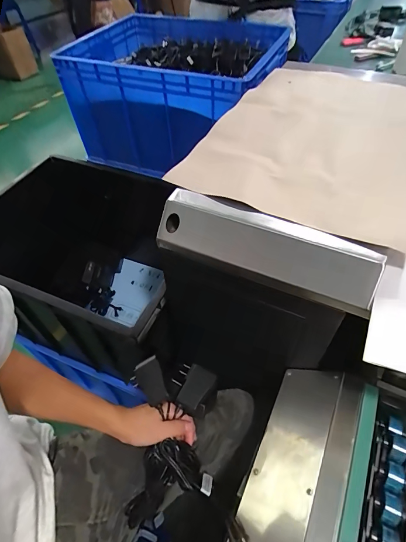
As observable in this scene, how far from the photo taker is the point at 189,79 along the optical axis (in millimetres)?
663

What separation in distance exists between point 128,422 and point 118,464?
0.229 ft

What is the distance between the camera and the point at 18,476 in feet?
1.244

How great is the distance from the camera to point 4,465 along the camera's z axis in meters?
0.351

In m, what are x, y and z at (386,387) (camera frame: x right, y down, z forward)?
(0.280, 0.178, 0.497)

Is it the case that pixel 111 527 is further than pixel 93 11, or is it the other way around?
pixel 93 11

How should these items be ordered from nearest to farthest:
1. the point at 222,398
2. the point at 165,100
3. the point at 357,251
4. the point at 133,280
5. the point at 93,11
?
1. the point at 357,251
2. the point at 222,398
3. the point at 165,100
4. the point at 133,280
5. the point at 93,11

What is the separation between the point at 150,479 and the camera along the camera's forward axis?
0.493m

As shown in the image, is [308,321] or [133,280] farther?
[133,280]

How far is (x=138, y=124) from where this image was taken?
2.697ft

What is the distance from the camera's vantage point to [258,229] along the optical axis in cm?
40.9

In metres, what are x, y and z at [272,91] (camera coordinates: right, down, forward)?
(0.130, -0.337, 0.611)

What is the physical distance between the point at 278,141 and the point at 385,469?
54.6 centimetres

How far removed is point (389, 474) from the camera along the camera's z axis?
43.1cm

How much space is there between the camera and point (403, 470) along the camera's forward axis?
1.413 feet

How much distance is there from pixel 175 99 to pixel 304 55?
577mm

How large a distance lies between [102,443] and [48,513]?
4.01 inches

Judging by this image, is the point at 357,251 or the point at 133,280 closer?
the point at 357,251

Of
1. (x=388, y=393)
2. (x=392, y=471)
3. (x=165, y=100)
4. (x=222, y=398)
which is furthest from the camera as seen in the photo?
(x=165, y=100)

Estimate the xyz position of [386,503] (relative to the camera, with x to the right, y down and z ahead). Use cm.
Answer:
(23.4, 29.5, 41.4)

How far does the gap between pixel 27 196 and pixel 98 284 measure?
1.044 feet

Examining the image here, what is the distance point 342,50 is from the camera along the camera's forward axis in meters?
0.840

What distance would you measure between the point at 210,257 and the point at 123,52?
0.802 metres
